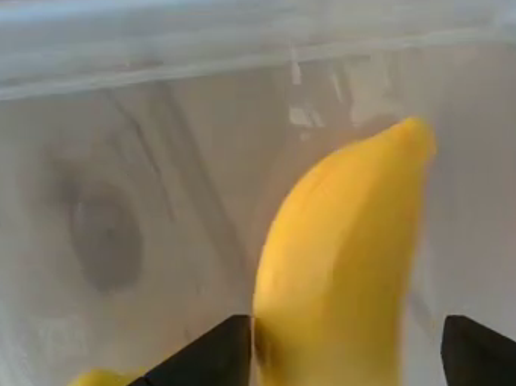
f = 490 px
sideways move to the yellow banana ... left 0.5 cm
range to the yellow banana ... 10.2 cm
